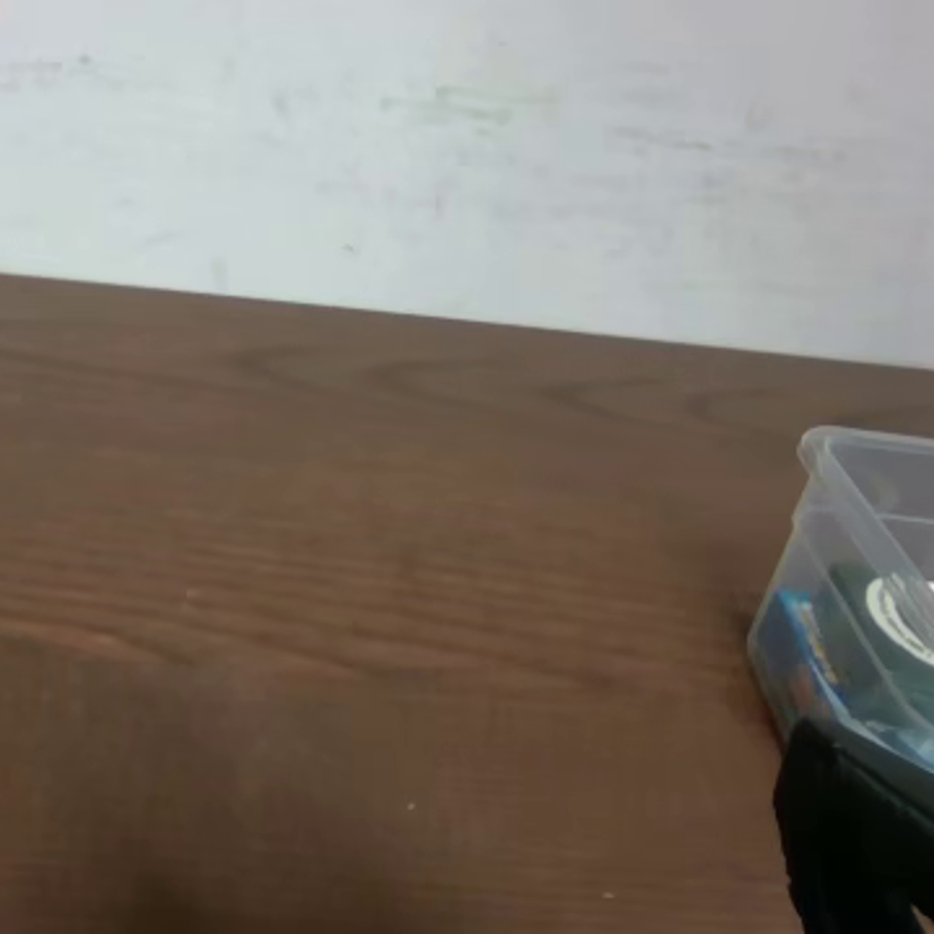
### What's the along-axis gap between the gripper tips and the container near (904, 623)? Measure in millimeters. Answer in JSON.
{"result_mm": 132}

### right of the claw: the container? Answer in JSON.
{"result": true}

